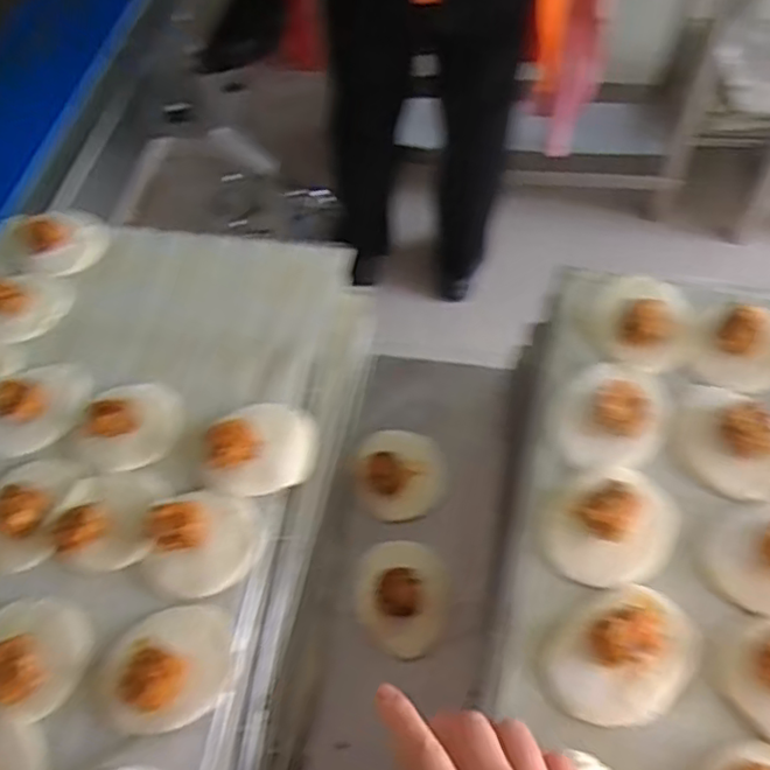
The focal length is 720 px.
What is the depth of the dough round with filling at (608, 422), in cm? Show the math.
Edge pixels: (546, 416), (668, 416)
Physical size: about 10.1 cm
Size in pixels = 668 - 546 = 122 px
Distance = focal length * physical size / size in pixels = 720 * 10.1 / 122 = 59.6 cm
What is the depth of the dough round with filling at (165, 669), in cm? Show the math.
Edge pixels: (99, 669), (232, 668)
Physical size: about 9.9 cm
Size in pixels = sqrt((232 - 99)^2 + (669 - 668)^2) = 133 px
Distance = focal length * physical size / size in pixels = 720 * 9.9 / 133 = 53.6 cm
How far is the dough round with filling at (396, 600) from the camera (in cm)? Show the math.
Edge pixels: (403, 540), (403, 660)
Physical size: about 10.9 cm
Size in pixels = 660 - 540 = 120 px
Distance = focal length * physical size / size in pixels = 720 * 10.9 / 120 = 65.4 cm
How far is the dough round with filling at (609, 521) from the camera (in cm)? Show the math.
Edge pixels: (537, 526), (680, 526)
Physical size: about 10.8 cm
Size in pixels = 680 - 537 = 143 px
Distance = focal length * physical size / size in pixels = 720 * 10.8 / 143 = 54.4 cm
